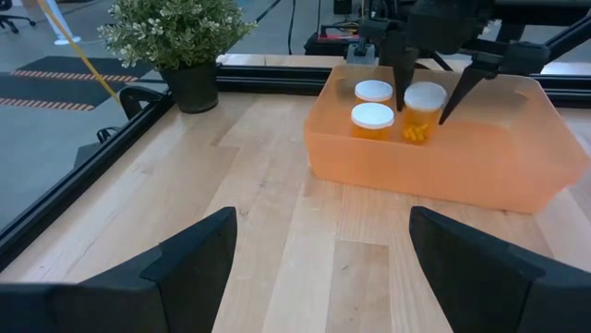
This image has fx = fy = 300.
### For a grab at the centre of this view, which way would the grab be too far relative to the translucent orange bin near 480,162, left or right?
left

### Were the translucent orange bin near 480,162 exchanged with an item placed at the very middle of the picture, in which direction, right or left, would the item be carried?
right

### Suppose you stand behind the camera facing the same way. Which shoulder, left or right, is the white-capped amber bottle near 424,110 farther from?
left

### To centre the white-capped amber bottle near 424,110 by extending the frame, which side should I extend, right or left?
right

